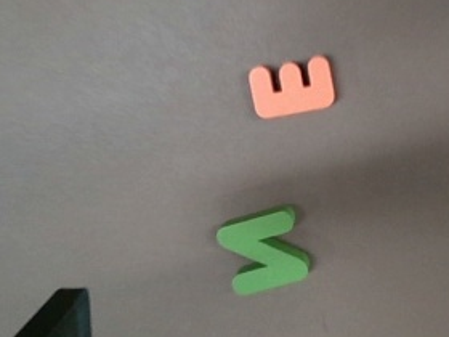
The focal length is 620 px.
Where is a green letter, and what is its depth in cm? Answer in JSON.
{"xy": [263, 251], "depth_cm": 25.0}
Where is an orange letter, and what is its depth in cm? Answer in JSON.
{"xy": [292, 85], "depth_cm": 24.3}
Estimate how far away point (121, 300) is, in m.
0.26
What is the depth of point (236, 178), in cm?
25.4
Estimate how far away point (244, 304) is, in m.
0.26
